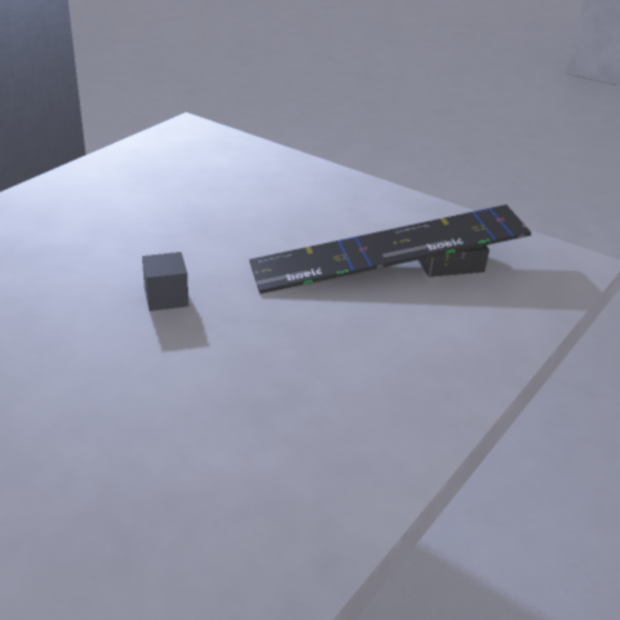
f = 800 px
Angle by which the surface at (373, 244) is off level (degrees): 9
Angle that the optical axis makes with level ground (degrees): 36
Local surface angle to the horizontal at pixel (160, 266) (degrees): 0
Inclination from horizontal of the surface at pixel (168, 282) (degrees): 89
